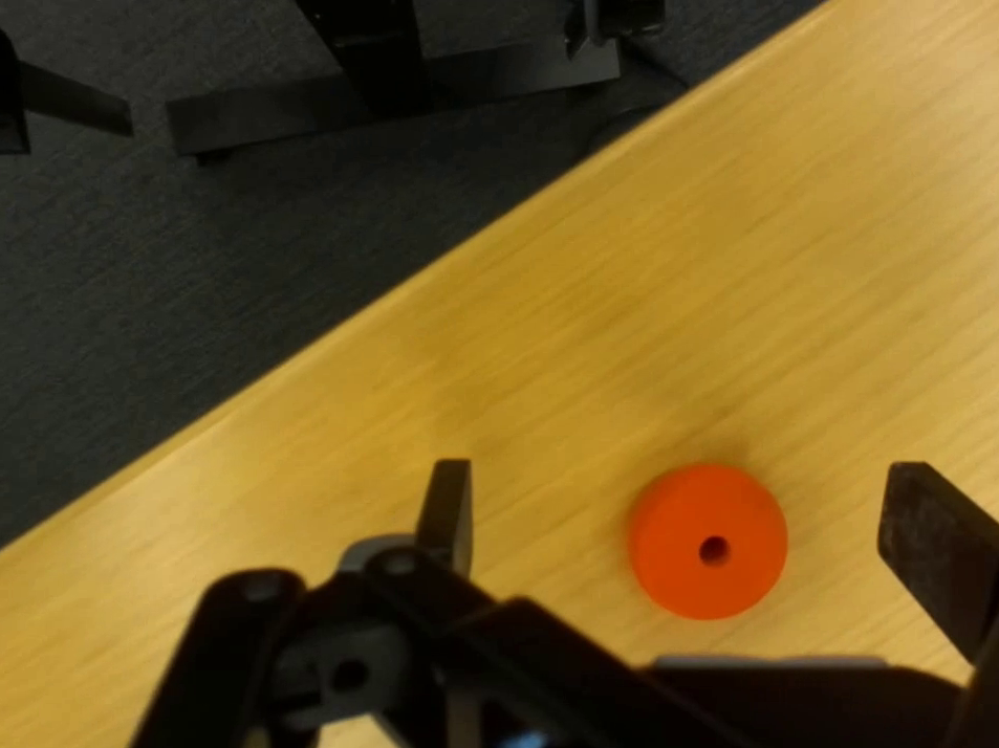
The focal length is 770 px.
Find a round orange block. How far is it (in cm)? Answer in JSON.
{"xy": [706, 525], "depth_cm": 17.9}
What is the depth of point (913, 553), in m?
0.147
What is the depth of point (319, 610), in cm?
11.1
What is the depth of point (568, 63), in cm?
106.7
